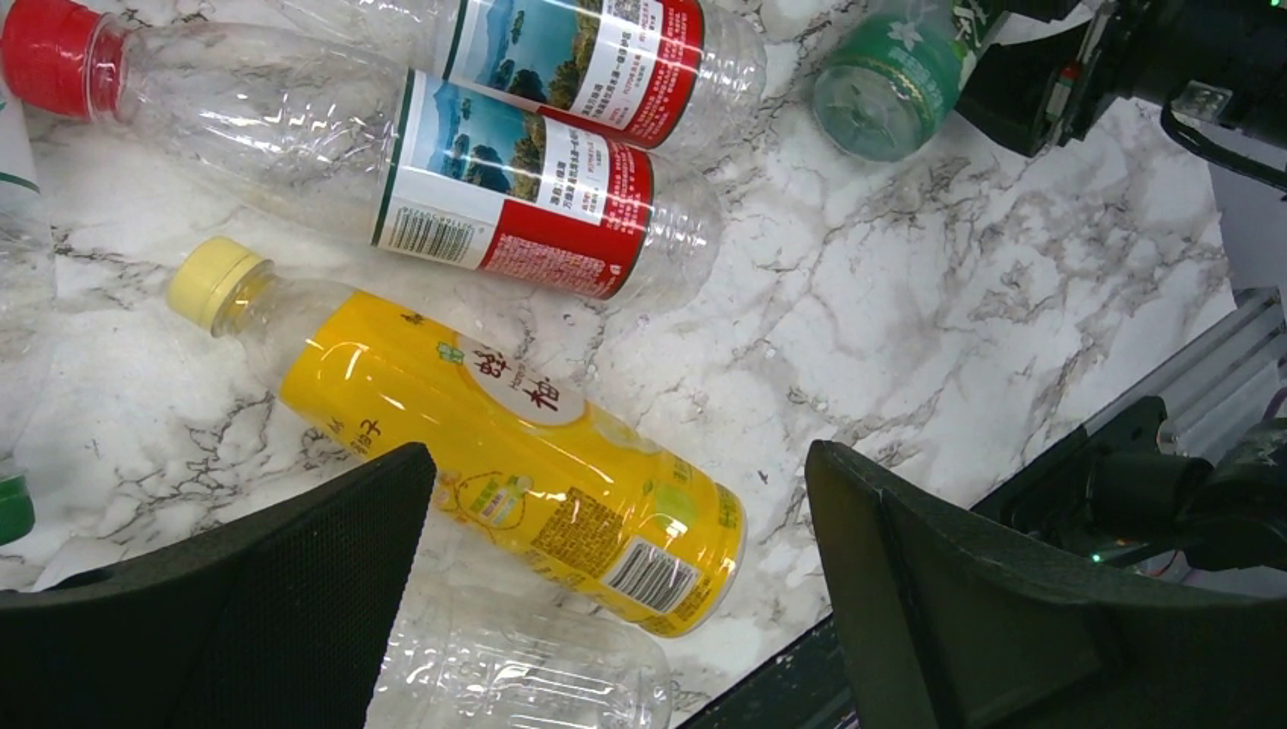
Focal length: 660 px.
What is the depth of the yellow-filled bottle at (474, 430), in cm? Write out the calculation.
Actual size ≈ 21.7 cm
Opposite edges: (192, 252), (726, 589)
Size in pixels = √((726 - 192)² + (589 - 252)²) = 631 px
Depth = focal length · actual size / size in pixels = 660 · 21.7 / 631 = 22.7 cm
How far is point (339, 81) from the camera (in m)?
0.25
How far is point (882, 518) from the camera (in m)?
0.10
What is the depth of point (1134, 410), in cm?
49.7
